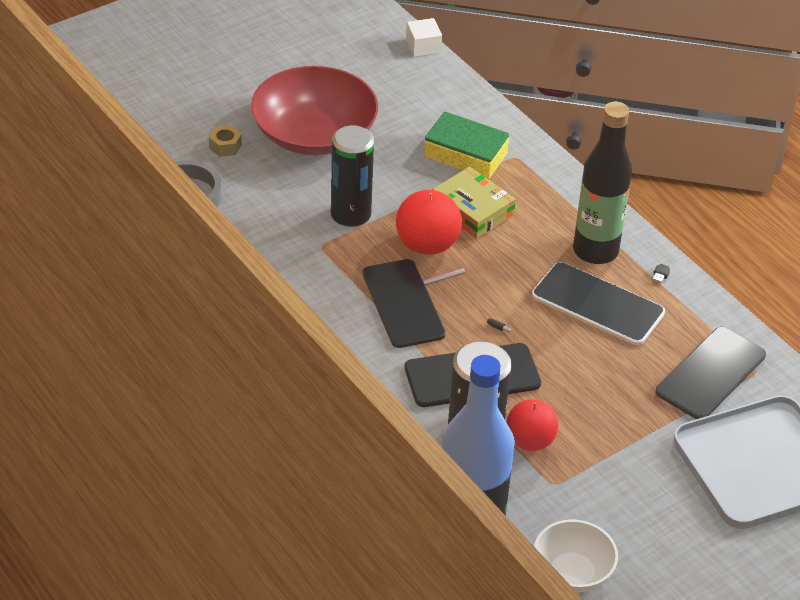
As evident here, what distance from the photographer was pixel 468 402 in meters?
2.005

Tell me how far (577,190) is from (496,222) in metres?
0.135

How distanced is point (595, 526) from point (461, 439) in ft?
0.784

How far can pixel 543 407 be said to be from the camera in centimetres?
226.9

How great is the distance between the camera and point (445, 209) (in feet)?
8.125

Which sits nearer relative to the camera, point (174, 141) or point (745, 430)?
point (745, 430)

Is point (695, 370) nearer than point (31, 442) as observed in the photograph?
Yes

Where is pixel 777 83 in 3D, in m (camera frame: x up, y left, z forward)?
(0.373, -0.650, 3.383)

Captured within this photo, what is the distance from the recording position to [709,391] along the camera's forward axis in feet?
7.742

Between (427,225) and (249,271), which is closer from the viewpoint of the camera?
(249,271)

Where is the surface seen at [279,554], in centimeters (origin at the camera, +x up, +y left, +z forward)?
(-26.3, 12.5, 203.1)

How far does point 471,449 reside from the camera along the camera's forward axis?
2.021 m

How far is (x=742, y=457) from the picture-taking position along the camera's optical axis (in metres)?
2.295

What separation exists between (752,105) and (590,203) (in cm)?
106.1

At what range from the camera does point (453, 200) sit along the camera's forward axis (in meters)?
2.505

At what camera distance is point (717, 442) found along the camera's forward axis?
7.579ft

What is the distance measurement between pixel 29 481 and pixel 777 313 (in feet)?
4.319
